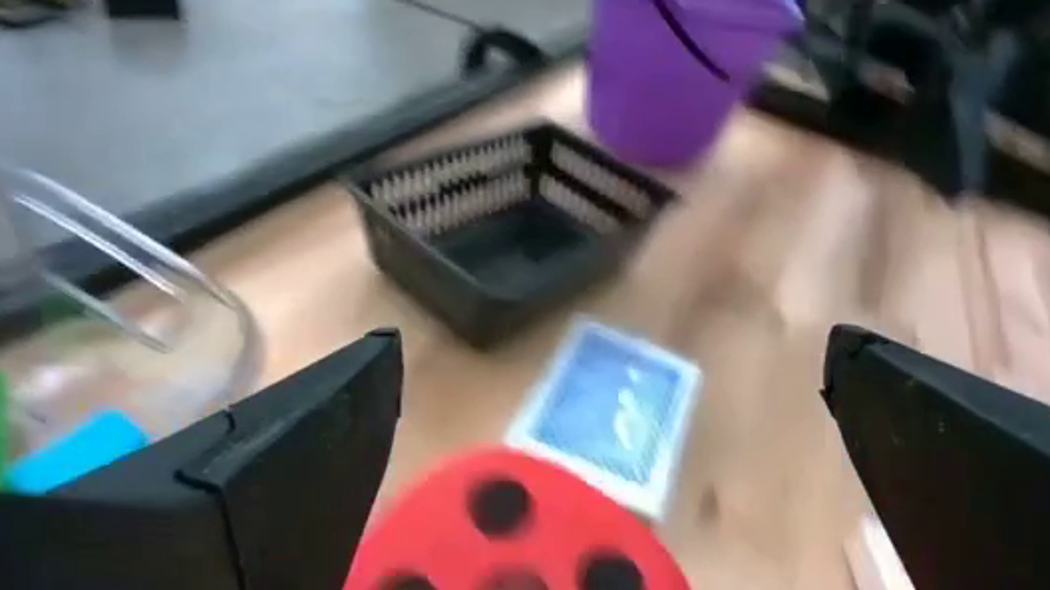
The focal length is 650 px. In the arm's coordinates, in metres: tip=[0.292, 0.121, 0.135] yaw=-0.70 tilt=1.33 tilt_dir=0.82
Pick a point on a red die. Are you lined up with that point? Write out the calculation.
Red die: at (518, 523)
Spot straight below the gripper: (546, 572)
Offset right in the image ≈ -0.007 m
Offset up in the image ≈ 0.011 m
Image right, in the arm's axes = (cos(yaw), sin(yaw)) = (cos(-0.70), sin(-0.70)) = (0.765, -0.644)
Image up, in the arm's axes = (-sin(yaw), cos(yaw)) = (0.644, 0.765)
Move = offset right * image right + offset up * image up = -0.007 * (0.765, -0.644) + 0.011 * (0.644, 0.765) = (0.002, 0.013) m
New position = tip + move = (0.292, 0.121) + (0.002, 0.013) = (0.294, 0.134) m
Distance to move = sqrt(0.002^2 + 0.013^2) = 0.013 m
Lined up (within 0.02 m)? 0.013 < 0.02, so yes
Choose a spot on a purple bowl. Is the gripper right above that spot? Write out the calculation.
Purple bowl: at (675, 44)
Spot straight below the gripper: (546, 572)
Offset right in the image ≈ 0.077 m
Offset up in the image ≈ 0.350 m
Image right, in the arm's axes = (cos(yaw), sin(yaw)) = (cos(-0.70), sin(-0.70)) = (0.765, -0.644)
Image up, in the arm's axes = (-sin(yaw), cos(yaw)) = (0.644, 0.765)
Move = offset right * image right + offset up * image up = 0.077 * (0.765, -0.644) + 0.350 * (0.644, 0.765) = (0.284, 0.218) m
New position = tip + move = (0.292, 0.121) + (0.284, 0.218) = (0.576, 0.339) m
Distance to move = sqrt(0.284^2 + 0.218^2) = 0.358 m
Lined up (within 0.02 m)? 0.358 >= 0.02, so no
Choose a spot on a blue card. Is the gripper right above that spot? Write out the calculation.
Blue card: at (605, 402)
Spot straight below the gripper: (546, 572)
Offset right in the image ≈ 0.035 m
Offset up in the image ≈ 0.112 m
Image right, in the arm's axes = (cos(yaw), sin(yaw)) = (cos(-0.70), sin(-0.70)) = (0.765, -0.644)
Image up, in the arm's axes = (-sin(yaw), cos(yaw)) = (0.644, 0.765)
Move = offset right * image right + offset up * image up = 0.035 * (0.765, -0.644) + 0.112 * (0.644, 0.765) = (0.099, 0.063) m
New position = tip + move = (0.292, 0.121) + (0.099, 0.063) = (0.391, 0.184) m
Distance to move = sqrt(0.099^2 + 0.063^2) = 0.117 m
Lined up (within 0.02 m)? 0.117 >= 0.02, so no
